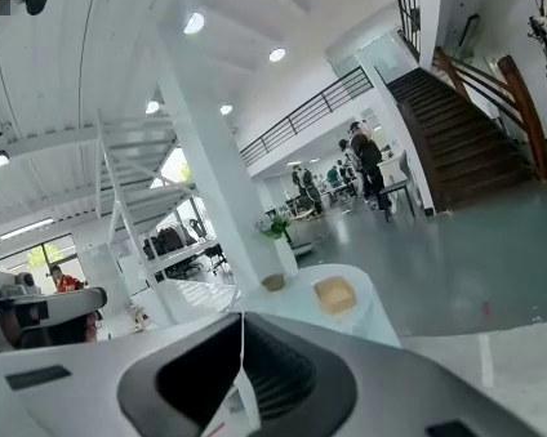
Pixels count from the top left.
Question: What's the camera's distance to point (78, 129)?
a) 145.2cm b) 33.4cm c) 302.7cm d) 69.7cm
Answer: a

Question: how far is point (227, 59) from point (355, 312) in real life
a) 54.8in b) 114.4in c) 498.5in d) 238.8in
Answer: d

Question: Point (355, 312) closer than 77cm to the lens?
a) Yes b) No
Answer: a

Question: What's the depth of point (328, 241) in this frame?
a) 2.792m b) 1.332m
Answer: a

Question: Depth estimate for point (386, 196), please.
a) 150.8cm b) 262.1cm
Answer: b

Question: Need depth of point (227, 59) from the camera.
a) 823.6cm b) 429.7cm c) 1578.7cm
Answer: b

